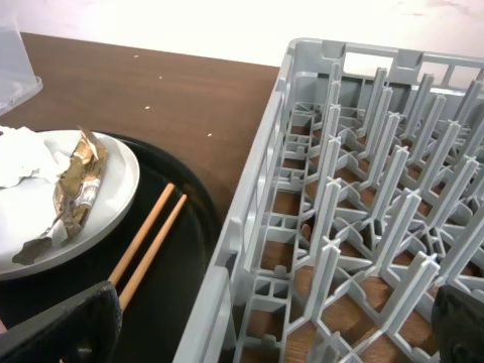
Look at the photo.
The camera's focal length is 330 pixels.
In camera coordinates, the white tissue has a depth of 298 mm.
Measured sideways from the fingers, the position of the white tissue is 247 mm to the left.
